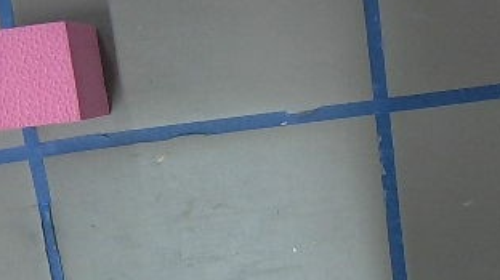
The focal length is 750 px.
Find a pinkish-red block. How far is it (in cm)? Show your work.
Location: (39, 77)
Endpoints: (32, 26), (44, 123)
Size in pixels = √((44 - 32)² + (123 - 26)²) = 98 px
True size ≈ 5.7 cm
Depth = focal length × true size / size in pixels = 750 × 5.7 / 98 = 43.6 cm
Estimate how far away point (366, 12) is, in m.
0.491
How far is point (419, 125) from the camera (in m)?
0.504
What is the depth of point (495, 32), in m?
0.492
